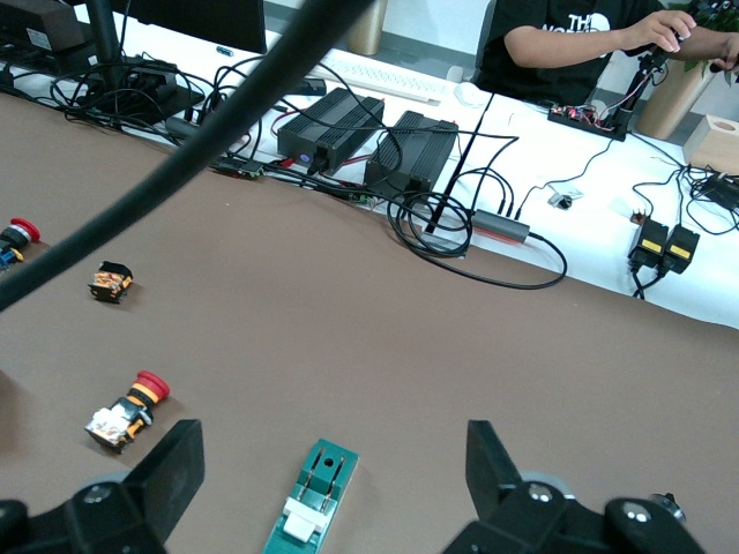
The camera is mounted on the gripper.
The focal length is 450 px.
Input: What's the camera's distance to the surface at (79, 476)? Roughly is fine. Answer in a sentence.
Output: The surface at (79, 476) lies at roughly 415 mm from the camera.
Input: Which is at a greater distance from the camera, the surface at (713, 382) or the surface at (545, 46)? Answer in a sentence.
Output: Comparing how far the surface at (713, 382) and the surface at (545, 46) are from the camera, the farther is the surface at (545, 46).
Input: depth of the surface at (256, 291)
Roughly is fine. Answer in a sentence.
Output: In camera coordinates, the surface at (256, 291) has a depth of 604 mm.
